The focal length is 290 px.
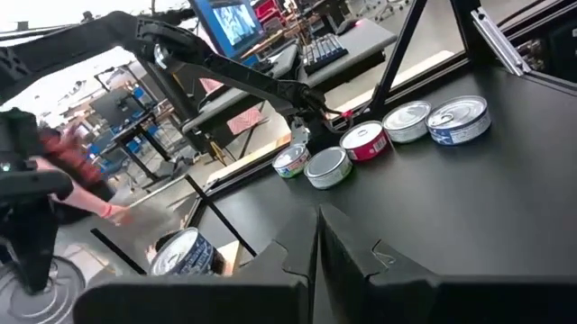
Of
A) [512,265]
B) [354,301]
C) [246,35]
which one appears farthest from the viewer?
[246,35]

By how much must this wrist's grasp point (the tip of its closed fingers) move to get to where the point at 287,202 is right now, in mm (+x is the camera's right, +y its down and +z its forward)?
(-18, 53, 452)

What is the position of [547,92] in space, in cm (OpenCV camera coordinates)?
(36.8, -10.4, 41.4)

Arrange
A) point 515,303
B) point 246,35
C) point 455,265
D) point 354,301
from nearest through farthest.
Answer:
point 515,303
point 354,301
point 455,265
point 246,35

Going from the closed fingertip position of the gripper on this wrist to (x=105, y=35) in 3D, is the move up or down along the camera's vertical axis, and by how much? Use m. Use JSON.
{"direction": "up", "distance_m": 0.202}

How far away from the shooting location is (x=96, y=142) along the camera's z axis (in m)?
4.039

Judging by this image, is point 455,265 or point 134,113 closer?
point 455,265

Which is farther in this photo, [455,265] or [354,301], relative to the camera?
[455,265]

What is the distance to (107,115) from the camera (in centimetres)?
396.1

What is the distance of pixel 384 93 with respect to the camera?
62.2 cm

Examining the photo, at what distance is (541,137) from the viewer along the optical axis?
359 mm

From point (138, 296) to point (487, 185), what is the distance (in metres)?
0.402

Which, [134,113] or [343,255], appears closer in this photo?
[343,255]

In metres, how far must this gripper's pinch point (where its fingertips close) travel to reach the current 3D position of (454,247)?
0.267

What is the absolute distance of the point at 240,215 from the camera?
2.032 feet

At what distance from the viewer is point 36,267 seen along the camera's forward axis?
29.9cm

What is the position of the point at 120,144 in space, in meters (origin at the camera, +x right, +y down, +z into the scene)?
(-2.427, -0.288, 4.126)

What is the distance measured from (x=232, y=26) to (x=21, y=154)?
87.0cm

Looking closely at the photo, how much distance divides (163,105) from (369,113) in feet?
14.524

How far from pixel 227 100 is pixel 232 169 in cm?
30.5

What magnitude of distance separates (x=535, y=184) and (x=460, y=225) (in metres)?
0.090

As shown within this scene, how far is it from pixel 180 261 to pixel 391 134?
0.390 meters

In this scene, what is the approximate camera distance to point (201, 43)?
489mm

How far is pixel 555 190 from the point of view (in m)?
0.298

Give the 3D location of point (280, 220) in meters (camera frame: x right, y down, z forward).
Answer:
(-0.018, 0.101, 0.523)

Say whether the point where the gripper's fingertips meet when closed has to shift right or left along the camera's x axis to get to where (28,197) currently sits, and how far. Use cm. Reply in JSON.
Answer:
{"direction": "left", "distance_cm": 26.5}

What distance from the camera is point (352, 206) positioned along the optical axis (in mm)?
451
